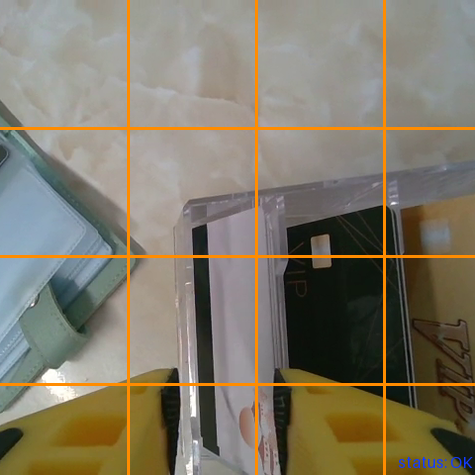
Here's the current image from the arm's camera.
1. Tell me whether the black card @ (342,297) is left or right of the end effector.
Right.
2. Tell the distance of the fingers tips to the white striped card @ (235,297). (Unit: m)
0.046 metres.
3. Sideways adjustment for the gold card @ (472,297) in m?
Right: 0.066 metres.
